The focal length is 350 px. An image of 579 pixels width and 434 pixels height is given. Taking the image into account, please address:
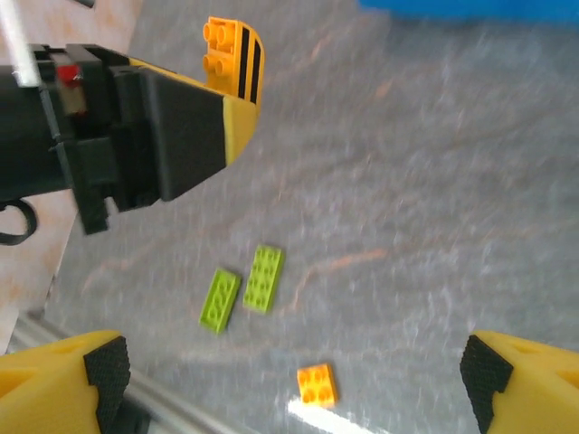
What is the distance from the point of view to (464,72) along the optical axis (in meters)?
0.320

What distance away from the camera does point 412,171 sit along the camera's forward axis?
1.061 feet

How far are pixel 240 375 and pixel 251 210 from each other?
0.587 ft

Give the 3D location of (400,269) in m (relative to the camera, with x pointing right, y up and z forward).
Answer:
(0.093, -0.049, 0.307)

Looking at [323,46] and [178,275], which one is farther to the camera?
[178,275]

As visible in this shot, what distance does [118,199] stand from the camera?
0.530 ft

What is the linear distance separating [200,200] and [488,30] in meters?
0.365

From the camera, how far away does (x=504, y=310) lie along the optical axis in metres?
0.259

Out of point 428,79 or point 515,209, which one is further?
point 428,79

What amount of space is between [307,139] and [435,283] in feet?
0.668

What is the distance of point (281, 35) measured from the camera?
46.2cm

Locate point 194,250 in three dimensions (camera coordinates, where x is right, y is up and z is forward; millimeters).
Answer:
(-126, -47, 447)

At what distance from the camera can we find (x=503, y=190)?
0.280 metres

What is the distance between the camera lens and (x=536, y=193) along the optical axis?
0.267 meters

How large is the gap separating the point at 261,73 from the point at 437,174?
0.190m

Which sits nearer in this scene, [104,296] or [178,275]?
[178,275]

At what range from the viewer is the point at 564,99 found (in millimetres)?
273
